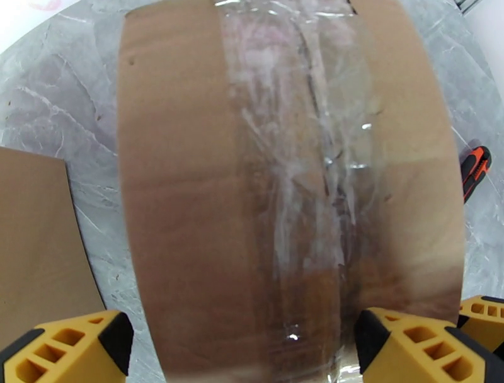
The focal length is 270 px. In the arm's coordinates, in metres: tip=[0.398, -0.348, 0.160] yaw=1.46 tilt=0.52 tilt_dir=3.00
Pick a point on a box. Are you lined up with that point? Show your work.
Box: pixel (189, 189)
Going straight down, the gripper lands at: (252, 327)
Gap right in the picture: about -0.021 m
Gap up in the picture: about 0.051 m
Picture right, in the arm's axes = (cos(yaw), sin(yaw)) = (cos(1.46), sin(1.46)) = (0.111, 0.994)
Picture up, in the arm's axes = (-sin(yaw), cos(yaw)) = (-0.994, 0.111)
Move = gap right * picture right + gap up * picture up = -0.021 * (0.111, 0.994) + 0.051 * (-0.994, 0.111) = (-0.053, -0.015) m
Goal = tip + move = (0.398, -0.348) + (-0.053, -0.015) = (0.345, -0.363) m
Length of the move = sqrt((-0.053)^2 + (-0.015)^2) = 0.055 m
Lined up (within 0.02 m)? 0.055 >= 0.02, so no
